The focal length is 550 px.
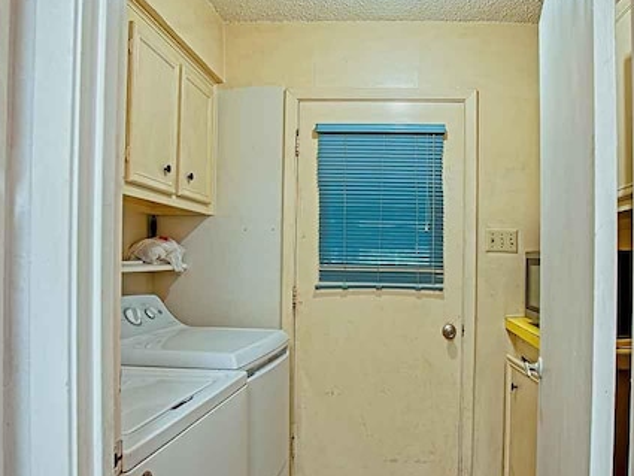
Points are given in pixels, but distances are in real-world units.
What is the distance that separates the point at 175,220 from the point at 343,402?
46.6 inches

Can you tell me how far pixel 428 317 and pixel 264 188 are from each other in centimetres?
98

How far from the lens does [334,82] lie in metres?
2.67

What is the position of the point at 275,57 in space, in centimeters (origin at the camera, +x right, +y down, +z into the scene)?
(-19, -86, 271)

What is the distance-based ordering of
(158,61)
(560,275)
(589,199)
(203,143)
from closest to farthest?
(589,199) < (560,275) < (158,61) < (203,143)

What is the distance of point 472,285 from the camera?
2.51 metres

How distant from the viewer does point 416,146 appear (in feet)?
8.47

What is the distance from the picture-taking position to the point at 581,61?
1.01 metres

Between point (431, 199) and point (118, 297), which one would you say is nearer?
point (118, 297)

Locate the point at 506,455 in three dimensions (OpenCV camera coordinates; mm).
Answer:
(873, 1005, 2382)

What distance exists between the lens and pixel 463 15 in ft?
8.38

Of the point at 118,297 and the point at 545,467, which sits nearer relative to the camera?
the point at 118,297

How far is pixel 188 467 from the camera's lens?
1282 millimetres

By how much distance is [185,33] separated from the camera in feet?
7.27

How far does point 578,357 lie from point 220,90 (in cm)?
215

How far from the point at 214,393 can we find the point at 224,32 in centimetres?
190

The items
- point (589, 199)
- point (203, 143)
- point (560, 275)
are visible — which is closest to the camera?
point (589, 199)

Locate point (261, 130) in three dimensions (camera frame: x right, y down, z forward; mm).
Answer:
(-248, -493, 2619)

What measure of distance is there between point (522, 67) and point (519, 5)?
0.28 m

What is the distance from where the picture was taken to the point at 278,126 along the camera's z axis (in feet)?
8.57

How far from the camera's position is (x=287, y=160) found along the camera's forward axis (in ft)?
8.70

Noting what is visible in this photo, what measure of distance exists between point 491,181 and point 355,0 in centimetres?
101

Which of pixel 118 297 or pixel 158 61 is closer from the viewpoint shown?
pixel 118 297
